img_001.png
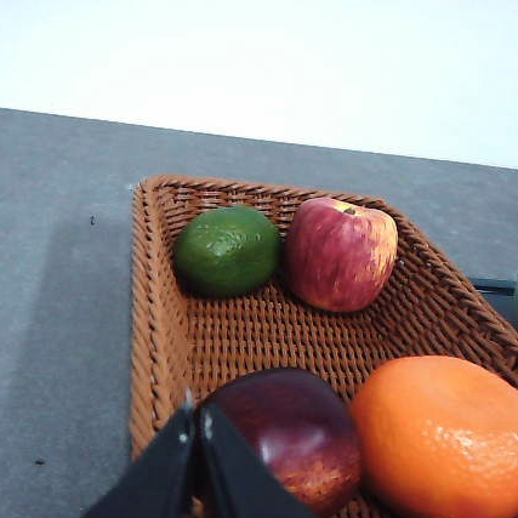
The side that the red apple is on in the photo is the right.
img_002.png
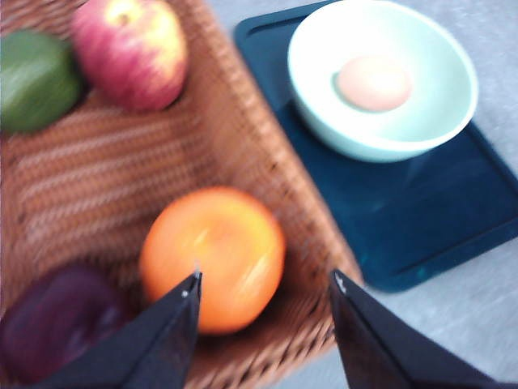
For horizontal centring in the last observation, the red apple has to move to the right.
